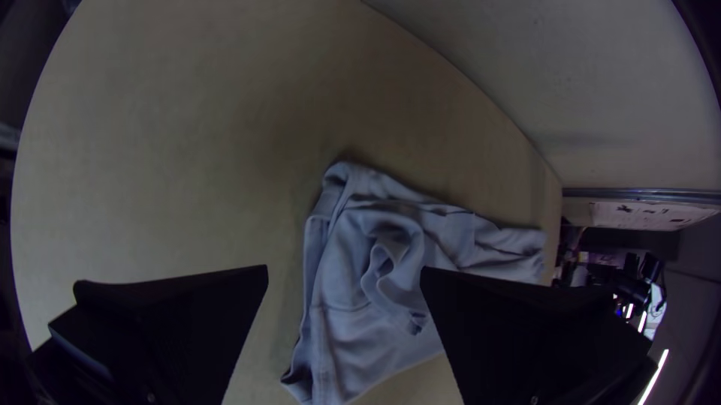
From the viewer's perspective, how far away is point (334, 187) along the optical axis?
0.698 feet

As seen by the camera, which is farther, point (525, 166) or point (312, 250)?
point (525, 166)

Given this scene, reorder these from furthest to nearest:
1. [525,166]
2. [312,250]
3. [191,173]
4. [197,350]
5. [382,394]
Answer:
[525,166] → [382,394] → [312,250] → [191,173] → [197,350]

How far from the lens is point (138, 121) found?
13.7cm

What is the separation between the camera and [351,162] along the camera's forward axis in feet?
0.738

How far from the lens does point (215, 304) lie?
64 millimetres

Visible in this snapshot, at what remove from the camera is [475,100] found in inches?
14.06

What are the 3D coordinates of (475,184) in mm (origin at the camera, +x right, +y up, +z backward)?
(193, 31, -347)

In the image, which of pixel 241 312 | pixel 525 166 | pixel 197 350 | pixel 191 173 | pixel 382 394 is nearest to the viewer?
pixel 197 350

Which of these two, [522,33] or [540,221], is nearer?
[522,33]

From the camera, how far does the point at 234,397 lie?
0.170 metres

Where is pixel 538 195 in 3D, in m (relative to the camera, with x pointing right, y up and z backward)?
(0.505, 0.027, -0.539)

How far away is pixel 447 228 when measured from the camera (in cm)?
27.7

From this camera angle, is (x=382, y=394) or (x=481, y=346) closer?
(x=481, y=346)

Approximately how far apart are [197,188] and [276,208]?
63 mm

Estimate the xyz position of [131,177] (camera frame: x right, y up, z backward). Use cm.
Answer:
(-14.9, 2.0, -13.5)

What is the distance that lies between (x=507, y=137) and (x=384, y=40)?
0.330m

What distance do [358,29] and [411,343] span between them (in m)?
0.364

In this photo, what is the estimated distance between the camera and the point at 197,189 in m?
0.162

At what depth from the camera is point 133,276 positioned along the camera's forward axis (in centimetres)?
13.5

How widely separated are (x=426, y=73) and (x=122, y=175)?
335mm

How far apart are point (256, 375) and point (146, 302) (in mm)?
195

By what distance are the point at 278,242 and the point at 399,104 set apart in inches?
7.38
